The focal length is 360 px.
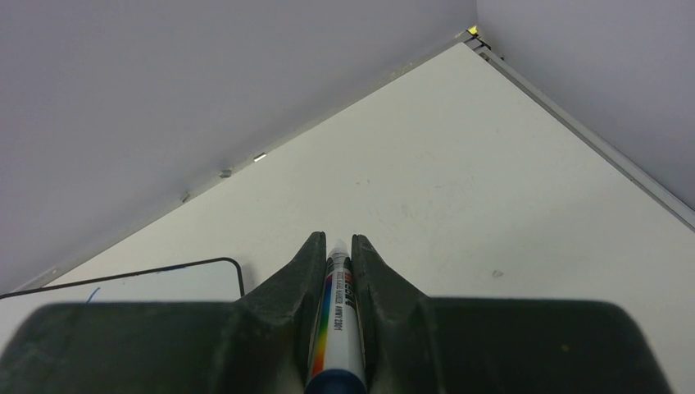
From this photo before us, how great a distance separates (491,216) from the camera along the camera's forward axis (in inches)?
17.12

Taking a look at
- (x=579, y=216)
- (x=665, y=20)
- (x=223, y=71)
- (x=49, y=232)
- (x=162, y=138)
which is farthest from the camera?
(x=49, y=232)

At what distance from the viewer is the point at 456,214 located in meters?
0.45

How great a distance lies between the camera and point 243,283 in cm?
51.0

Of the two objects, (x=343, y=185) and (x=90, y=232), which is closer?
(x=343, y=185)

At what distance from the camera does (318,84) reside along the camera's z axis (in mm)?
642

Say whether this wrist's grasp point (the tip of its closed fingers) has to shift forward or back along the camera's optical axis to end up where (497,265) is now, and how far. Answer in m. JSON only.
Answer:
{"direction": "forward", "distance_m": 0.251}

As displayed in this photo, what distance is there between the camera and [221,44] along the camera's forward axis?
1.755 ft

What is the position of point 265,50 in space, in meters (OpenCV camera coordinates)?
(-0.127, -0.232, 0.564)

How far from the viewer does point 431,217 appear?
0.47 m

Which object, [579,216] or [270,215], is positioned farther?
[270,215]

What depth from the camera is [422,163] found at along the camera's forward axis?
0.52m

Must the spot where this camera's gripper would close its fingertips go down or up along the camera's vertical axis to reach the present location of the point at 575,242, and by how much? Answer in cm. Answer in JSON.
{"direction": "down", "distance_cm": 3.2}

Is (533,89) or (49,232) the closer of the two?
(533,89)

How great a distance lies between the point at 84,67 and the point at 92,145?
14.1 centimetres

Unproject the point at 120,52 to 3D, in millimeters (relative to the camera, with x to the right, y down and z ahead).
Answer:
(-318, -203, 497)

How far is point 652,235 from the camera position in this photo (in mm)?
358

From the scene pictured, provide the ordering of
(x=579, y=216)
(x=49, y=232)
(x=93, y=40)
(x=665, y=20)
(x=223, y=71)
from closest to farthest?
(x=665, y=20), (x=579, y=216), (x=93, y=40), (x=223, y=71), (x=49, y=232)

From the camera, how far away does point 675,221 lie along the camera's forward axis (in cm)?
35.8

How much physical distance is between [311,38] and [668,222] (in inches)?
20.66

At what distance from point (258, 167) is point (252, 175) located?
1.8 cm

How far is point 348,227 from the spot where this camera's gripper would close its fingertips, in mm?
358

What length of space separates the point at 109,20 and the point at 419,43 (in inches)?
19.09

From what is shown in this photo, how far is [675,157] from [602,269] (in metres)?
0.16

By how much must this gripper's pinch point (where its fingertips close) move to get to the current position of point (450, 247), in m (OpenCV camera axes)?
(0.131, 0.044, 0.284)

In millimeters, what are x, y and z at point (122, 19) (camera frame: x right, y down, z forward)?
(-297, -236, 469)

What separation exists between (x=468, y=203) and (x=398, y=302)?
0.41 metres
